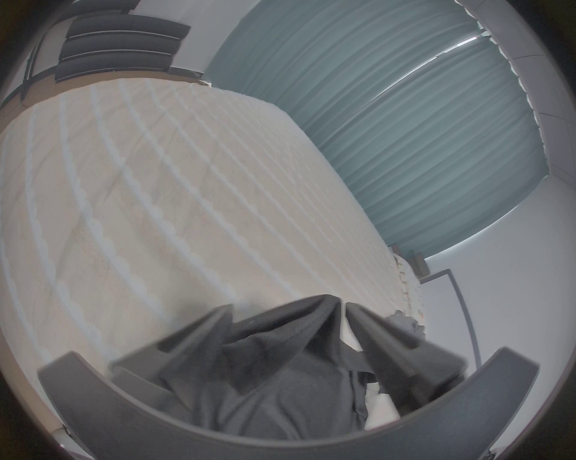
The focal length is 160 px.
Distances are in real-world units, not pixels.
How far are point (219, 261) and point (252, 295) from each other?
6.7cm

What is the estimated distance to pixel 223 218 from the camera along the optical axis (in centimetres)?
24.1

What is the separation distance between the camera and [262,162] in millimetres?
406

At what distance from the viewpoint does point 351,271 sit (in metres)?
0.476

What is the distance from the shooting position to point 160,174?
18.7 cm

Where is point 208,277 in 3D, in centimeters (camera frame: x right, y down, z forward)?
(-10.2, 6.1, 18.2)

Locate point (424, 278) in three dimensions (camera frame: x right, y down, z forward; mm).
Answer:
(1358, 483, 1194)

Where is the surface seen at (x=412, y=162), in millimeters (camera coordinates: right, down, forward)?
(1070, -573, 1044)

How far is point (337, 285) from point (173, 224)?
374mm

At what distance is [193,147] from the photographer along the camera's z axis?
10.07 inches

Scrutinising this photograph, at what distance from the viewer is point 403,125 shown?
931 millimetres

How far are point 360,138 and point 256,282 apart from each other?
141.4 centimetres

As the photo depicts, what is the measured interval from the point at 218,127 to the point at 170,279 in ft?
1.243

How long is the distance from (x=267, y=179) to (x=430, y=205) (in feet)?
5.216

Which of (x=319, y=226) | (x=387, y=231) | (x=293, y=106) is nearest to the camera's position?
(x=319, y=226)

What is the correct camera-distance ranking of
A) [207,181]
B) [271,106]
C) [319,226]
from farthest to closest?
[271,106] > [319,226] > [207,181]

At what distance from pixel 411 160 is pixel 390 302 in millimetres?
1165

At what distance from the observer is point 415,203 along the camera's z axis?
1.193 meters

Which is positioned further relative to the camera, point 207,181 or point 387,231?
point 387,231

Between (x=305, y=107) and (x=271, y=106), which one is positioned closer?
(x=271, y=106)

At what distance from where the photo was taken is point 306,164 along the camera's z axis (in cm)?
65.6

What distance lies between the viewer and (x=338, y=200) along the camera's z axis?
0.742 meters

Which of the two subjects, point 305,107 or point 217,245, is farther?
point 305,107
